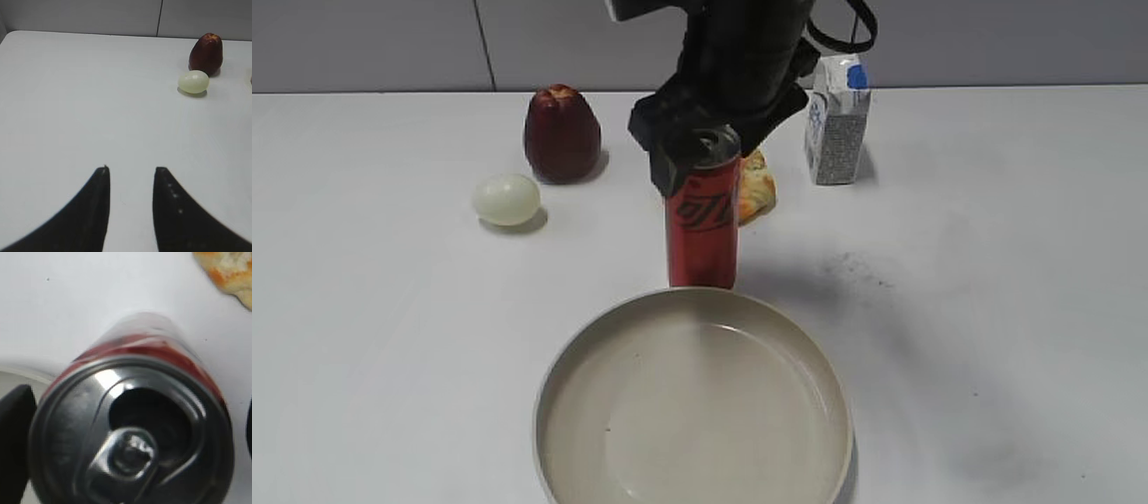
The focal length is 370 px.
The cola at pixel [131, 448] within 70 mm of the fingers' ends? Answer: yes
